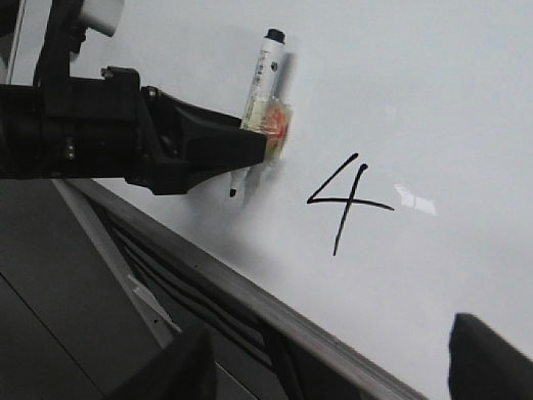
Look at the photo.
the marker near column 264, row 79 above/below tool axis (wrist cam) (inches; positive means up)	1.5
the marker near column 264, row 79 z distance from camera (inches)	14.6
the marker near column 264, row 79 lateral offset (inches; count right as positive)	-1.8
